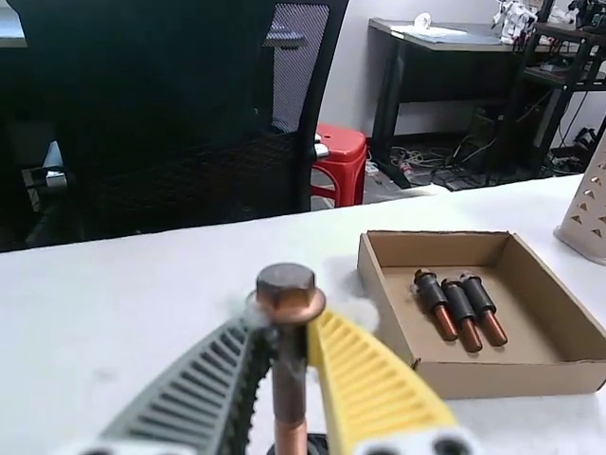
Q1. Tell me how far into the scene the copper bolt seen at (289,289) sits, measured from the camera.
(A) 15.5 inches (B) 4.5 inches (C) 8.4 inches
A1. (B) 4.5 inches

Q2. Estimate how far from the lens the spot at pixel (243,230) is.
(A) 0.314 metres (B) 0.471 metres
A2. (B) 0.471 metres

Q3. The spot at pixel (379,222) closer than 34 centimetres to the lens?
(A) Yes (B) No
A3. (B) No

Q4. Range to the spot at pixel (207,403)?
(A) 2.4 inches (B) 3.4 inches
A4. (B) 3.4 inches

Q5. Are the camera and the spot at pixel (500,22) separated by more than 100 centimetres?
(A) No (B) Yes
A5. (B) Yes

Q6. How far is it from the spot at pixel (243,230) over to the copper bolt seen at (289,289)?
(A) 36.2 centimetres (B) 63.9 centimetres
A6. (A) 36.2 centimetres

